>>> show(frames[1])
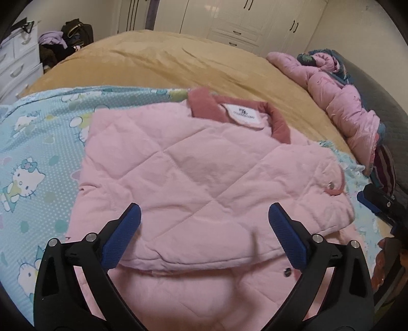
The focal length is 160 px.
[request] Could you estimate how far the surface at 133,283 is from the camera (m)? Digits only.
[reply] 0.106
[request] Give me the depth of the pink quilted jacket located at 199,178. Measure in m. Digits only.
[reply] 0.152
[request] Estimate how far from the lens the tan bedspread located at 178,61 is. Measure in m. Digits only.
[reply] 0.507
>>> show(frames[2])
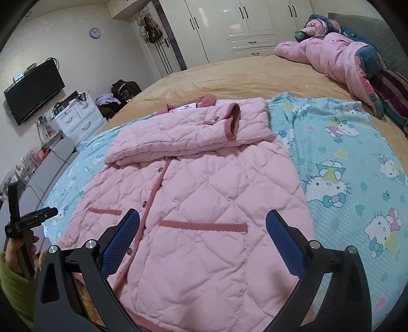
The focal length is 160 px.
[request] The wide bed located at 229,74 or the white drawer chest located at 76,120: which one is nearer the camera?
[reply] wide bed
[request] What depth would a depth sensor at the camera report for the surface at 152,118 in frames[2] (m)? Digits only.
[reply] 0.472
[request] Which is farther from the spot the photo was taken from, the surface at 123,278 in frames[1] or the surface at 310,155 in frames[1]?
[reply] surface at 310,155 in frames[1]
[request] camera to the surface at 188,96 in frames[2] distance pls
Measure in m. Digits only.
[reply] 0.745
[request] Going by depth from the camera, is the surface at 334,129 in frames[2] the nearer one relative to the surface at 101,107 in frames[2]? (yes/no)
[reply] Yes
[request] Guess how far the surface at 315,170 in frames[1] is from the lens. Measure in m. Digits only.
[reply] 0.211
